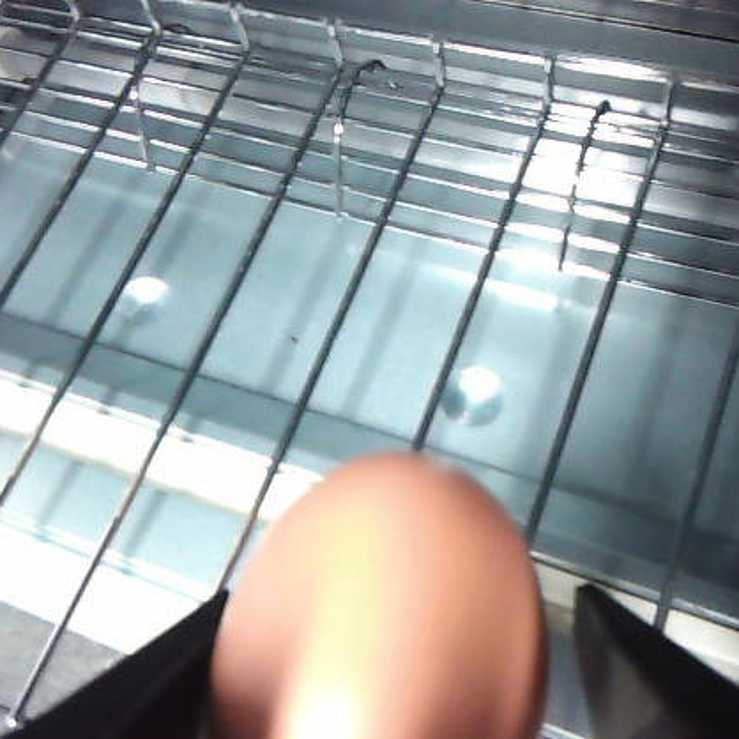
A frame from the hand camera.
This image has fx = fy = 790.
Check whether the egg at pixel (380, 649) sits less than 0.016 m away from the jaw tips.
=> no
